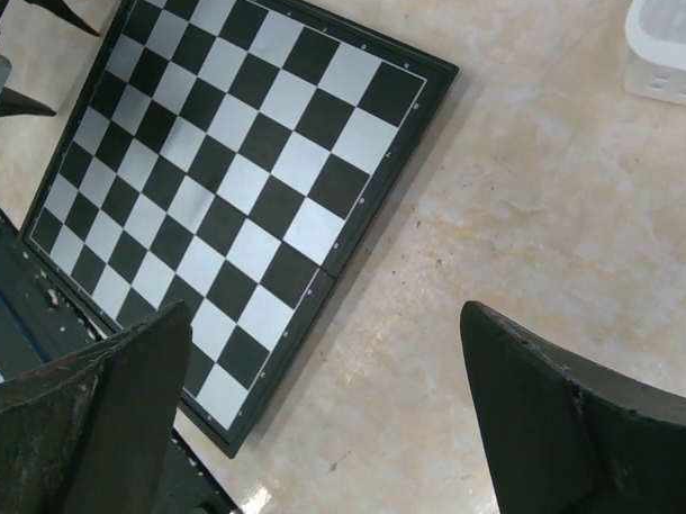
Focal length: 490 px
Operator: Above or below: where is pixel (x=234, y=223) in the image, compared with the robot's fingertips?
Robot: above
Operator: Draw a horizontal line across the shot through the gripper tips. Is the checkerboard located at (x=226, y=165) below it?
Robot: no
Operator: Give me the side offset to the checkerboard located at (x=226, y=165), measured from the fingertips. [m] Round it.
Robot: left 0.08
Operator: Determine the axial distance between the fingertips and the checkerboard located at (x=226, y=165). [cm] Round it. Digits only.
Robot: 22
